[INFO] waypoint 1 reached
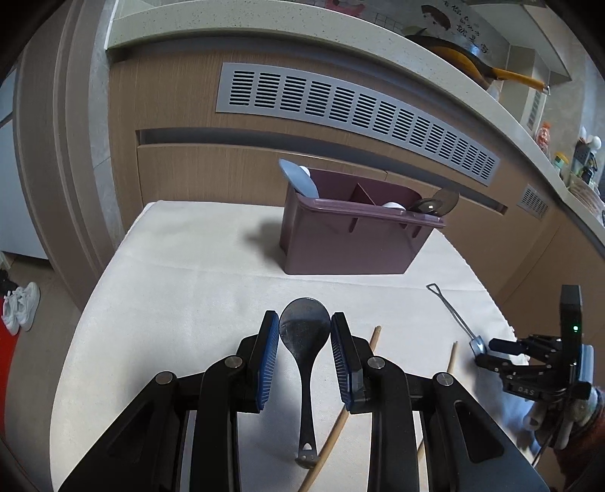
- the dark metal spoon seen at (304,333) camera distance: 12 centimeters
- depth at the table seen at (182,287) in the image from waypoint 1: 22 centimeters
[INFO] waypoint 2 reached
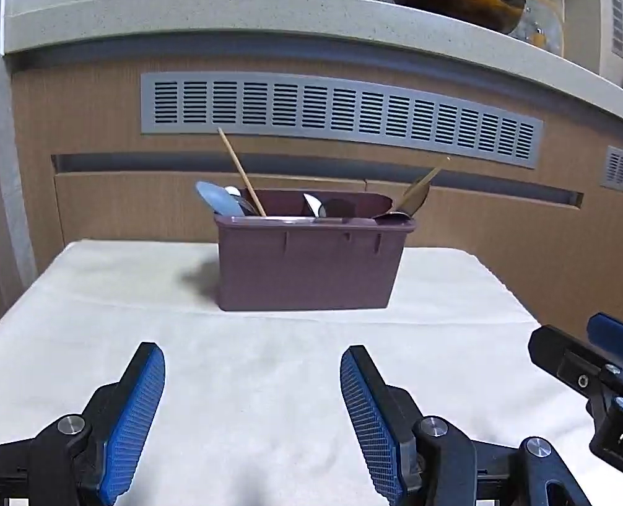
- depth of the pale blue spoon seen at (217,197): 33 centimeters
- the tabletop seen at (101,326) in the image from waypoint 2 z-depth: 31 centimeters
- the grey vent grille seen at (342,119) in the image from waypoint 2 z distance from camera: 47 centimeters
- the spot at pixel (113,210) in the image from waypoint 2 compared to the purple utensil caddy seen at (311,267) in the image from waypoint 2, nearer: the purple utensil caddy seen at (311,267) in the image from waypoint 2
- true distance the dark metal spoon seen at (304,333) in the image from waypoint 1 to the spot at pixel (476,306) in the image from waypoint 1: 34 centimeters
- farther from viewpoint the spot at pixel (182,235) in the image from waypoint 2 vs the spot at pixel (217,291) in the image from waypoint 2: the spot at pixel (182,235) in the image from waypoint 2
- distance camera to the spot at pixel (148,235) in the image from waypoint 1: 26 centimeters
